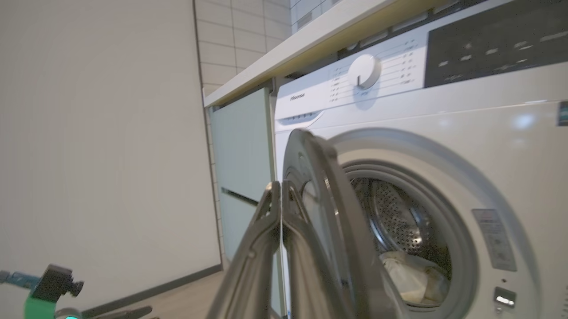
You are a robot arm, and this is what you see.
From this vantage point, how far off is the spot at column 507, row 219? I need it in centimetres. roughly 24.6 cm
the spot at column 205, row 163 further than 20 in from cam yes
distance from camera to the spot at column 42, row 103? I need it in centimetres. roughly 86.5 cm
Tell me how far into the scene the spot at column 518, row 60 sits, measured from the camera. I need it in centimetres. roughly 22.1 cm
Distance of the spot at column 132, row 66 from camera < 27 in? no
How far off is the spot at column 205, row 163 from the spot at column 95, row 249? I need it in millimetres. roughly 680 mm
